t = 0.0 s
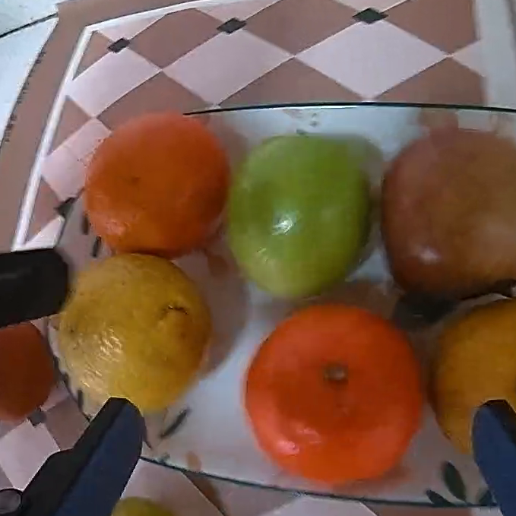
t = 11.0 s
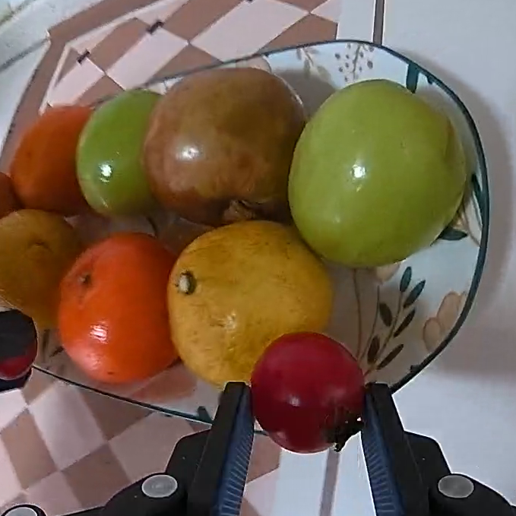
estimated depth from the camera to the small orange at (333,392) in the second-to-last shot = 0.14 m
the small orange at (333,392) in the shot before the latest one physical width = 0.06 m
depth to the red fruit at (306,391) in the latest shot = 0.11 m
